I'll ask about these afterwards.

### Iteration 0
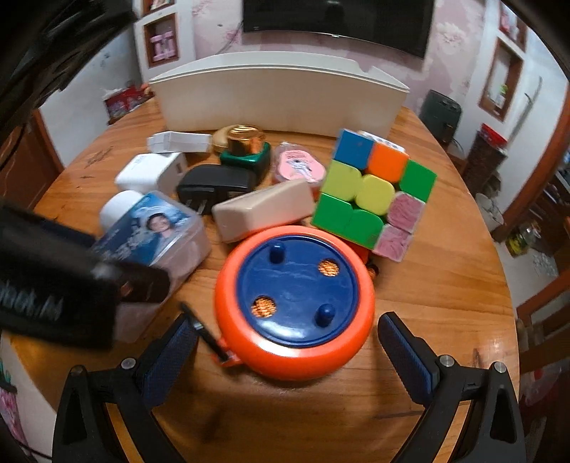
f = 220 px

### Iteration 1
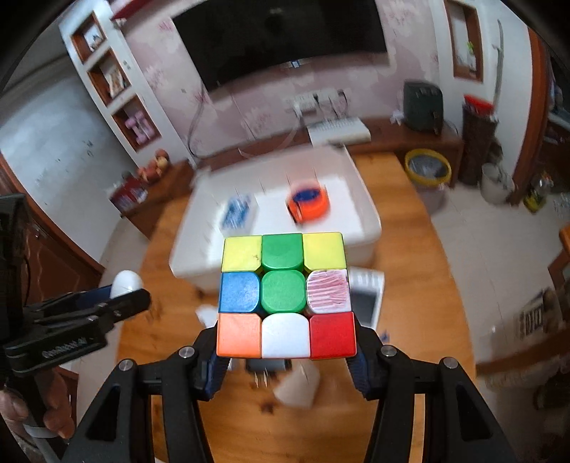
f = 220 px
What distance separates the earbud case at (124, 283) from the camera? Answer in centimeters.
I'd estimate 14.3 centimetres.
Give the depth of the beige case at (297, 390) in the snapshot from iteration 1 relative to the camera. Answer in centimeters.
I'd estimate 21.9 centimetres.
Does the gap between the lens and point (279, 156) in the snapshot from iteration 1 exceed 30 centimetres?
Yes
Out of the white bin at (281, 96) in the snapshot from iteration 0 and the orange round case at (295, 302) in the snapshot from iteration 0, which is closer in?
The nearer one is the orange round case.
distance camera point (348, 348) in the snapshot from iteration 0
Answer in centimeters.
Its depth is about 7.8 centimetres.
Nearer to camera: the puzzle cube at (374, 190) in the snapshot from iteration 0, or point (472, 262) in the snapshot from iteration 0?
The closer one is the puzzle cube at (374, 190) in the snapshot from iteration 0.
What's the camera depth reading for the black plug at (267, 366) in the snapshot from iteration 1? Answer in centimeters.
Roughly 24.7 centimetres from the viewpoint.
